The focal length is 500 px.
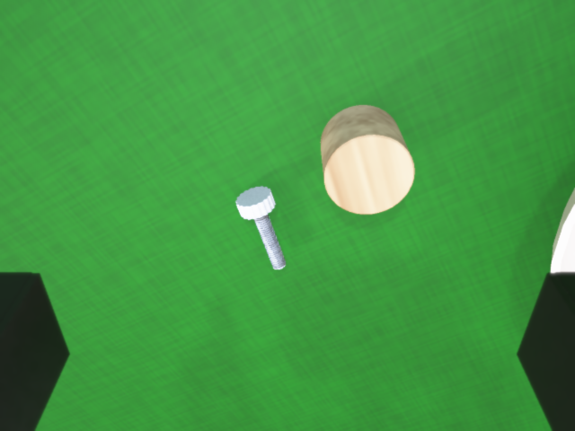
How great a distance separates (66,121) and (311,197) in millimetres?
97

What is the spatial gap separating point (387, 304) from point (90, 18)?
16.9 cm

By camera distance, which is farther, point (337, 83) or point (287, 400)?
point (287, 400)

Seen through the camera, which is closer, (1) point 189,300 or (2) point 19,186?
(2) point 19,186

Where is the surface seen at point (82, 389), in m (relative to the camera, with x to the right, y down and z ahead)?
(-0.110, 0.093, 0.270)

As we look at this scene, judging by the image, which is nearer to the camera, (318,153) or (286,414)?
(318,153)

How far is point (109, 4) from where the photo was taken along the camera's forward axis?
0.540 feet

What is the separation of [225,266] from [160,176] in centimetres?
5.0

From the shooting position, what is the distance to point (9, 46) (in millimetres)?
172

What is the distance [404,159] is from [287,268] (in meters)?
0.083

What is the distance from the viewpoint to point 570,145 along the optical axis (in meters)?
0.190

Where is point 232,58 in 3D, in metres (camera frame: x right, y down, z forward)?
(-0.019, -0.054, 0.174)

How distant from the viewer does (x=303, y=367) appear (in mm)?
259

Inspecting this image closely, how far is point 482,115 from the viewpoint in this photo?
0.184 metres

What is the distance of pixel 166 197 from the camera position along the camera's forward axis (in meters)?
0.205

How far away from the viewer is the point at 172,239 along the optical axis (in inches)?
8.49

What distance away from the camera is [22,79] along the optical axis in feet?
0.586
